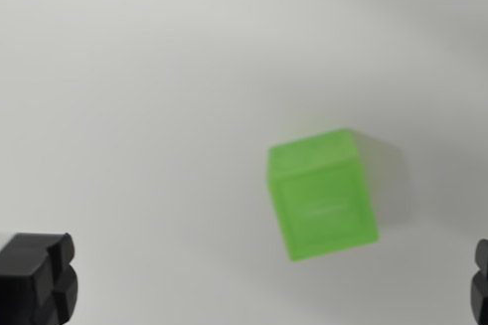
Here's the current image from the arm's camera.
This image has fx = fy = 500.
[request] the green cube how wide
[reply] 5.2 cm
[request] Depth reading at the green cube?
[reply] 28.1 cm
